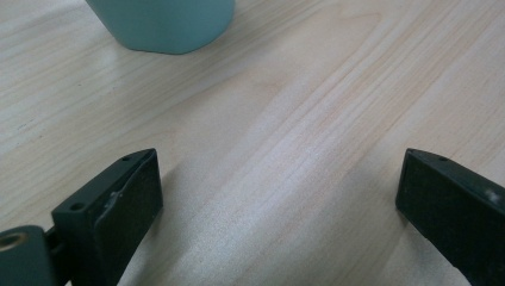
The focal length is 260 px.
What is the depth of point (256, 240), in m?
0.096
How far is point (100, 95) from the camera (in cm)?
12.5
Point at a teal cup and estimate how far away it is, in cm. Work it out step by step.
Location: (159, 26)
Edge pixels: (106, 26), (226, 26)
Size in pixels = 226 - 106 = 120 px
Actual size ≈ 6.0 cm
Depth = focal length × actual size / size in pixels = 260 × 6.0 / 120 = 13.0 cm
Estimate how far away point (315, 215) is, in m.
0.100
